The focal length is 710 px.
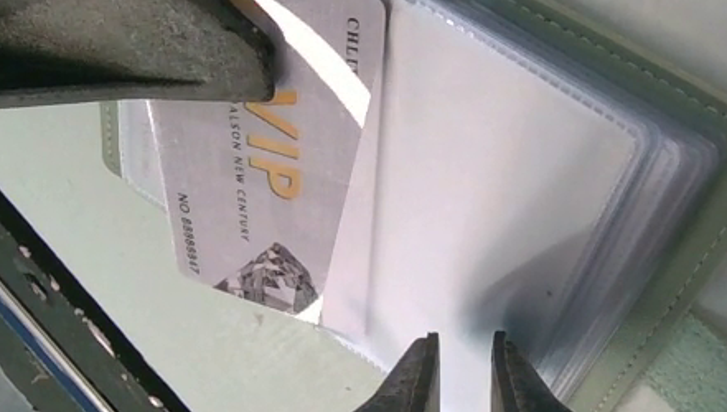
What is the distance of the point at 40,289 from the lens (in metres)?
0.324

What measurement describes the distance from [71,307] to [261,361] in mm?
112

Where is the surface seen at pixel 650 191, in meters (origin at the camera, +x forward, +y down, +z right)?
(0.111, -0.002, 0.047)

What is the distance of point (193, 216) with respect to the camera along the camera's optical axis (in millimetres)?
177

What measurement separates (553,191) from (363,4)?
0.155 ft

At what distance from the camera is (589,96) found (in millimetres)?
112

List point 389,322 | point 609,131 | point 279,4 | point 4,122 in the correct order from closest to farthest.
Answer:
point 609,131, point 279,4, point 389,322, point 4,122

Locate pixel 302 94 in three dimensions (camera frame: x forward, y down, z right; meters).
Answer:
(0.147, -0.022, -0.011)

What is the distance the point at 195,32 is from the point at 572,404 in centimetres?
10.4

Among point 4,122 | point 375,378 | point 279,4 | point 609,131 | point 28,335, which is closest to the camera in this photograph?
point 609,131

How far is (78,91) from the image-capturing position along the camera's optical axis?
0.497 feet

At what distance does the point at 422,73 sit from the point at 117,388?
246 millimetres

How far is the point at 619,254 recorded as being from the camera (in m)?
0.119

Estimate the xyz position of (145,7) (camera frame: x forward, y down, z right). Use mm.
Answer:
(140, -36, -39)

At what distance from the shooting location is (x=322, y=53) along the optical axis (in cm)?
14.0

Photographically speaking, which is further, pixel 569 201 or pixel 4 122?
pixel 4 122

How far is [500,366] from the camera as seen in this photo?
4.78 inches

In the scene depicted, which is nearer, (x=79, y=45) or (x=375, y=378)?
(x=79, y=45)

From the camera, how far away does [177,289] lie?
252mm

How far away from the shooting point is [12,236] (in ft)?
1.028

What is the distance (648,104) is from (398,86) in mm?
46

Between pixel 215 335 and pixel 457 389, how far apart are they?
0.115 m

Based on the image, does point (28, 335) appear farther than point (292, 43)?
Yes
